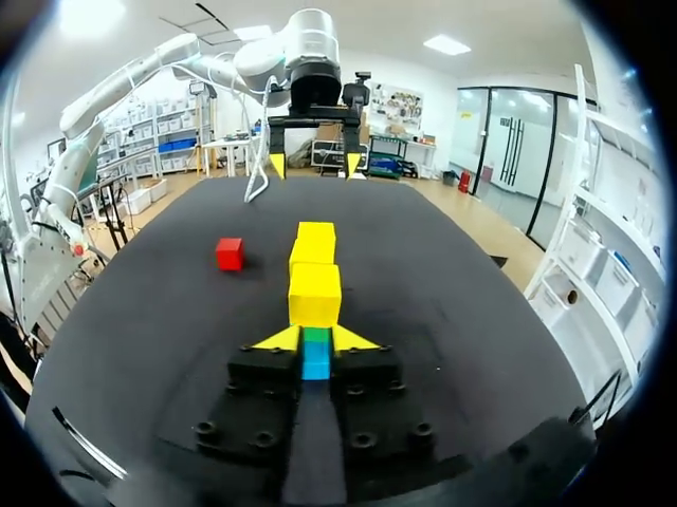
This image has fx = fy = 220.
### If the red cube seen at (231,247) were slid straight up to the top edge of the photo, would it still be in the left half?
Yes

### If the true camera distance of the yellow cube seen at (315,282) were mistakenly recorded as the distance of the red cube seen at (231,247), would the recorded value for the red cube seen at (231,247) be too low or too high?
Too low

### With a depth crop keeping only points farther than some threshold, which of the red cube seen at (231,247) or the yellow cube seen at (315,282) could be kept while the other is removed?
The red cube

